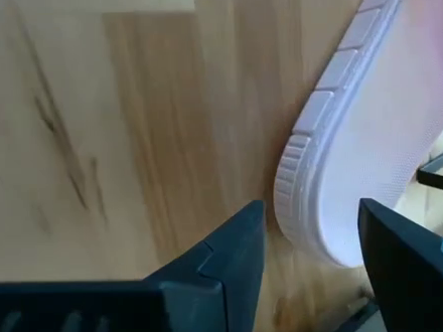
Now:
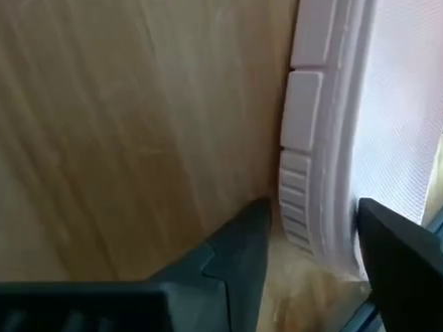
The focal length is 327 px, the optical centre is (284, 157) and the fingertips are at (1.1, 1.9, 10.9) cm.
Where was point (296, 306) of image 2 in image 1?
[291, 306]
